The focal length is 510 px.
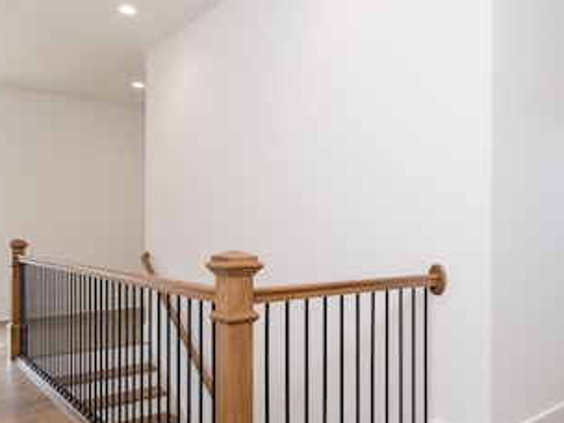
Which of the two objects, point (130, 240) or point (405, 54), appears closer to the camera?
point (405, 54)

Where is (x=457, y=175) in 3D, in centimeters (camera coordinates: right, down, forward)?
(86, -17, 245)

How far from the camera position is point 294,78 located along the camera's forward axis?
3.55 m

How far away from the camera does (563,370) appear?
2.74 meters

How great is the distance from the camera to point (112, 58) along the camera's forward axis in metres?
5.70

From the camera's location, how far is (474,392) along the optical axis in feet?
7.73

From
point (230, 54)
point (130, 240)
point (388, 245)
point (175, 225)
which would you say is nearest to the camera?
point (388, 245)

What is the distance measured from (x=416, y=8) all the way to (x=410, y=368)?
6.25 ft

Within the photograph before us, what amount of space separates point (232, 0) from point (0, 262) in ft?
15.4

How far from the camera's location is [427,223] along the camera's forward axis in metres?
2.60

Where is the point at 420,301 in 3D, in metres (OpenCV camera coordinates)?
(0.73, 0.47, 2.60)

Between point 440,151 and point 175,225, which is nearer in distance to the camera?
point 440,151

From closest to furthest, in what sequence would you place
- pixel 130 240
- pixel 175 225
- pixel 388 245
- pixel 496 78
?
pixel 496 78 → pixel 388 245 → pixel 175 225 → pixel 130 240

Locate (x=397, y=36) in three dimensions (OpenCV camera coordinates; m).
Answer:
(0.64, -0.96, 2.80)

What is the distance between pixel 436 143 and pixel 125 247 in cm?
604

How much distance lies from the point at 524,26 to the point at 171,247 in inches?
142

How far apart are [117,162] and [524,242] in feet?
20.9

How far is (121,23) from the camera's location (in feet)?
15.5

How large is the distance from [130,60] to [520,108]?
449 centimetres

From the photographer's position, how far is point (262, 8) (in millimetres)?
3844

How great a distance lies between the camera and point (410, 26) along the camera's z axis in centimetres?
273

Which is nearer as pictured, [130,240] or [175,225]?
[175,225]

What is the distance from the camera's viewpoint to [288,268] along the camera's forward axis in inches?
140
